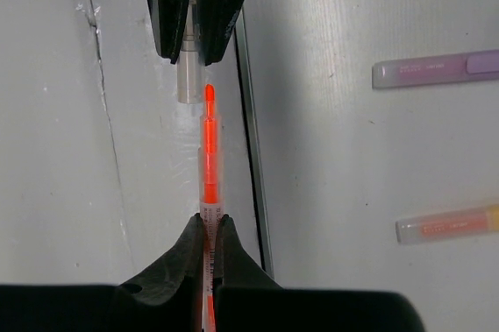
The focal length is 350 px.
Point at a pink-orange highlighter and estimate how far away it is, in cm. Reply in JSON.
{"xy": [480, 221], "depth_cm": 30.8}
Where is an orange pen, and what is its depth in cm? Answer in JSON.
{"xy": [211, 151], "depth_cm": 13.0}
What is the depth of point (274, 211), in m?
0.357
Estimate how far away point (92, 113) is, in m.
0.379
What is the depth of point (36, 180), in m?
0.407
